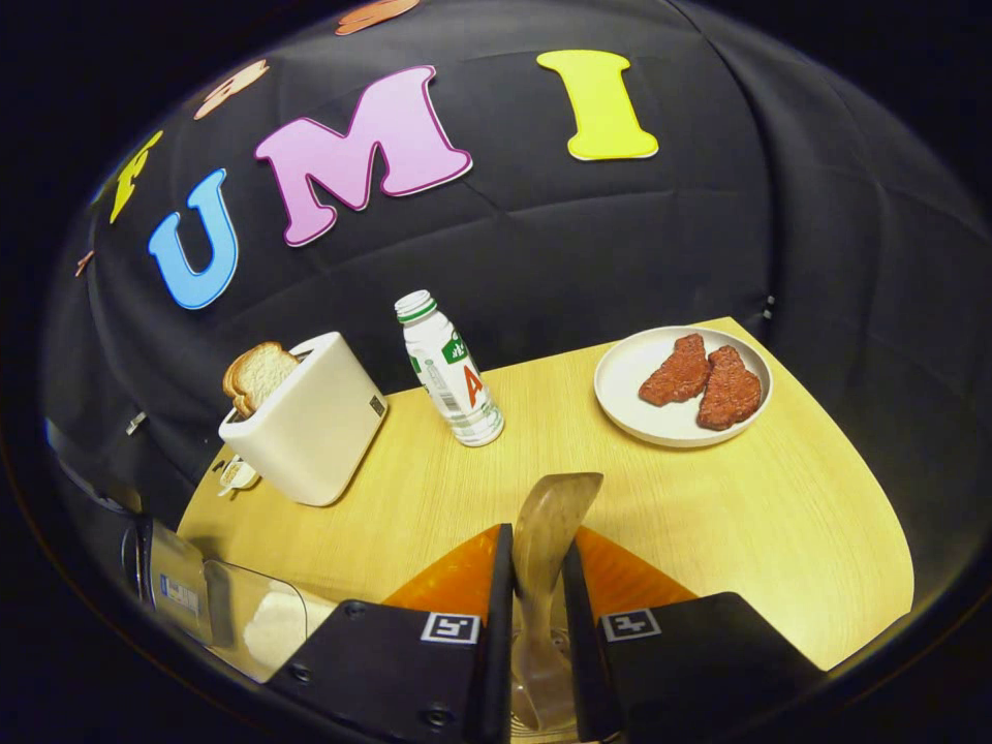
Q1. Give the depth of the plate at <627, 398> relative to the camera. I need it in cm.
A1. Approximately 36 cm

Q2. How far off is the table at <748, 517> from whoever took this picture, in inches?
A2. Approximately 8 in

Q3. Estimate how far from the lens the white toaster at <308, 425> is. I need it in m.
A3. Approximately 0.33 m

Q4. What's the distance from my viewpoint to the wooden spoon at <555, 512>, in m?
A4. Approximately 0.11 m

